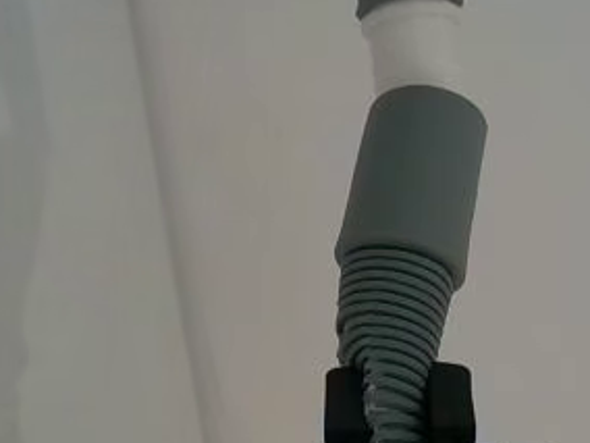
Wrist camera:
| direct distance the surface at [541, 61]–the surface at [312, 171] (cm) | 14 |
| depth at the surface at [422, 335] (cm) | 16 |
| the surface at [312, 171] distance to camera (cm) | 47 |
